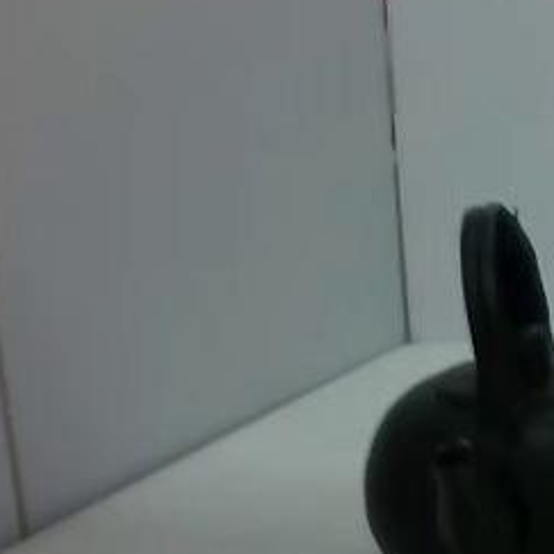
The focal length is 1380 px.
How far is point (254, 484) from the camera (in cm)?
72.5
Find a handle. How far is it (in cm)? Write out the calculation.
Position in the image: (504, 290)
Opposite edges: (491, 203), (521, 409)
Span in the image = sqrt((521 - 491)**2 + (409 - 203)**2) = 208 px
Real span ~ 7.8 cm
Distance from the camera = focal length * real span / span in the image = 1380 * 7.8 / 208 = 51.8 cm
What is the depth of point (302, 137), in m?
0.867
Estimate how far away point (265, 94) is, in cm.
82.9
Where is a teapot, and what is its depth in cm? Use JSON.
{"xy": [534, 477], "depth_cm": 49.1}
